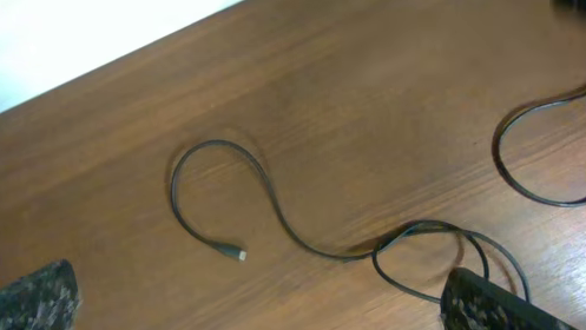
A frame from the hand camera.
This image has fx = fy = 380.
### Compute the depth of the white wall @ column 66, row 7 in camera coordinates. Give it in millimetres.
441 mm.

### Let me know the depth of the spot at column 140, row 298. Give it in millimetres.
486 mm.

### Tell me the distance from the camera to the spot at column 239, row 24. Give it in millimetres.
582 mm.

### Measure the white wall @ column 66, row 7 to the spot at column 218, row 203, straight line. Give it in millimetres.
311 mm.

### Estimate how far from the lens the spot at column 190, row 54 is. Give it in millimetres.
570 mm.

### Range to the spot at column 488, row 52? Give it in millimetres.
571 mm.

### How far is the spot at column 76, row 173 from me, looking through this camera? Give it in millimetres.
525 mm.

